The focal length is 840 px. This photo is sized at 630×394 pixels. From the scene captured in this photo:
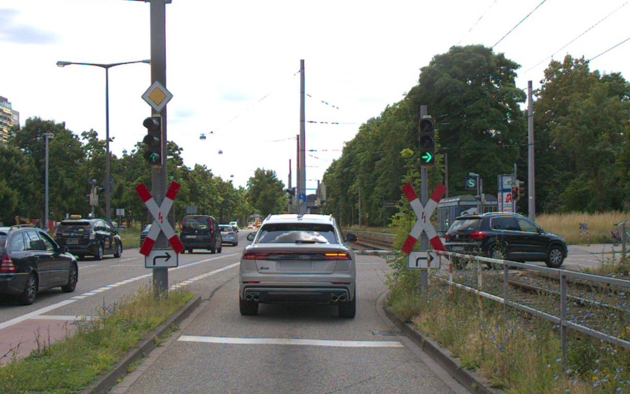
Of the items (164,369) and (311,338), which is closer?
(164,369)

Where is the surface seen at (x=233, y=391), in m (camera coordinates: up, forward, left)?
(-1.75, 7.87, 0.77)

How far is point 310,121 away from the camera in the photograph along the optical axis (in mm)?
50559

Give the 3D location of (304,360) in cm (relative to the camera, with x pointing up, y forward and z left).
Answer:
(-183, 979, 13)

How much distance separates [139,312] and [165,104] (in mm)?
4174

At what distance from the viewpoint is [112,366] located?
808cm

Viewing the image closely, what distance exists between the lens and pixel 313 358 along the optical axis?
32.5 ft

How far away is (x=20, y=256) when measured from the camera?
50.3ft

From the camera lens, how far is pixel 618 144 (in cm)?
8038

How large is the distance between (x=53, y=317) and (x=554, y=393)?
31.1 feet

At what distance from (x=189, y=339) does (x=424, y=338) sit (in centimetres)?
312

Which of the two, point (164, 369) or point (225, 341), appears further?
point (225, 341)

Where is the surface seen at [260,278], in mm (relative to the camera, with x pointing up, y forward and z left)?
(-1243, 13352, 872)

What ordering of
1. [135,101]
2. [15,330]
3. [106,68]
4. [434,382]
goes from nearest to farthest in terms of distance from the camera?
[434,382] < [15,330] < [135,101] < [106,68]

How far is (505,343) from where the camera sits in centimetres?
756

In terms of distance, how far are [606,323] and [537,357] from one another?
124 centimetres

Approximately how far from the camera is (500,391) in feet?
24.3

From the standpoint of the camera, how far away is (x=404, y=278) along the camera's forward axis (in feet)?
56.5

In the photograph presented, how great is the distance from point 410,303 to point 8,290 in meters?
7.10

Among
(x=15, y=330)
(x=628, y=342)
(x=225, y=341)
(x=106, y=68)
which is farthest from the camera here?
(x=106, y=68)

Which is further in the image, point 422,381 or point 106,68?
point 106,68

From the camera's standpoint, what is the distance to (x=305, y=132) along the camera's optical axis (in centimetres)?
5050

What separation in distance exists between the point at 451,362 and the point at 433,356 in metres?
1.04
